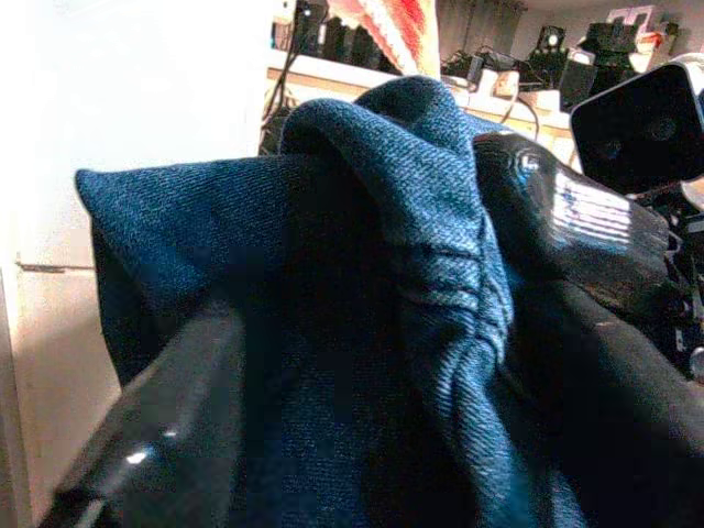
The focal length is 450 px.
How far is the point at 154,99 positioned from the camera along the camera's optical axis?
0.26 metres

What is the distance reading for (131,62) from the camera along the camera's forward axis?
0.802ft

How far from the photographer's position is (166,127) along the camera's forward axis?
0.27 m

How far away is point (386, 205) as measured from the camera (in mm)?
72

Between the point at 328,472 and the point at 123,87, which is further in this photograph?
the point at 123,87

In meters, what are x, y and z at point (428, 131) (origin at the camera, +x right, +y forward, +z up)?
(0.012, 0.076, 0.022)

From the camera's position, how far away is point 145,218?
83 millimetres

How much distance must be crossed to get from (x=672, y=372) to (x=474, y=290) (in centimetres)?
3.0

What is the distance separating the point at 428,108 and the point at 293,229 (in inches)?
1.32

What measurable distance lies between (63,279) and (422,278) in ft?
0.95

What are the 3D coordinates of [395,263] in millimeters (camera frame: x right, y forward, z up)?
(7, 75, 0)

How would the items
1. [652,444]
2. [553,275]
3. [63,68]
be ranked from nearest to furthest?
[652,444]
[553,275]
[63,68]

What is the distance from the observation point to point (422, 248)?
70 millimetres

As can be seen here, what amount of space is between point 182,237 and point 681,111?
0.534ft

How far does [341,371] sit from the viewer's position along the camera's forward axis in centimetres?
9.0

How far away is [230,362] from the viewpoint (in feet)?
0.24

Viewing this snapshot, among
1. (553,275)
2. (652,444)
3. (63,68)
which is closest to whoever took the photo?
(652,444)

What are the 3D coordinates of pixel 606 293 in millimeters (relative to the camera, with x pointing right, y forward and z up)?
(56, 99, -7)

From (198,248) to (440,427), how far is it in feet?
0.18

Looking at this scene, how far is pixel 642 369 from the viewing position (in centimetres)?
6.5

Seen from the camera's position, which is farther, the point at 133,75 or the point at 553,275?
the point at 133,75

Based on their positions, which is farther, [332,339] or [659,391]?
[332,339]

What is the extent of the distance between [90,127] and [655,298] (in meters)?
0.28
